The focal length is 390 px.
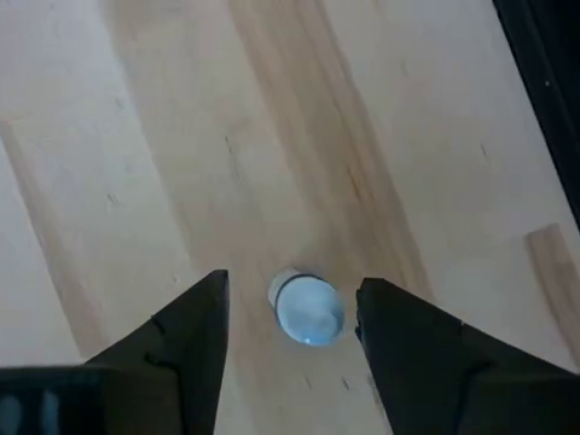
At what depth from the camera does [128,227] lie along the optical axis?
0.431ft

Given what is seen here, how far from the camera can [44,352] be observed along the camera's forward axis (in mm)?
125

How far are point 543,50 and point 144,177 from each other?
0.156 metres

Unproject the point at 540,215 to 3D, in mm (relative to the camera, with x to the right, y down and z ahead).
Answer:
(96, -1, 156)

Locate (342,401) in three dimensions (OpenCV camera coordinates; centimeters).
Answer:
(1.9, 6.6, 14.1)

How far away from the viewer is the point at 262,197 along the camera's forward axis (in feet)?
0.456

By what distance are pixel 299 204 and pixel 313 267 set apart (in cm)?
2.3

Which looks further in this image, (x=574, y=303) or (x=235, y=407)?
(x=574, y=303)

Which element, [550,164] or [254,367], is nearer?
[254,367]

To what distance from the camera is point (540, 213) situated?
15.6 cm

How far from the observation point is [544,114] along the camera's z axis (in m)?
0.154

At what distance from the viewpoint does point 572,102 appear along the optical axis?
15.5 cm

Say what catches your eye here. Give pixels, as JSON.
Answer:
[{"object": "small food coloring bottle", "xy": [306, 309]}]

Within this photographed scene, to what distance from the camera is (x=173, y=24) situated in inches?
5.37

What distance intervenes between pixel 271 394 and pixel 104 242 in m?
0.079

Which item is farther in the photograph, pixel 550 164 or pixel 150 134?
pixel 550 164

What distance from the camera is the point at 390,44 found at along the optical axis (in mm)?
149

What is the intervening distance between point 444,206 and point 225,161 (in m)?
0.082
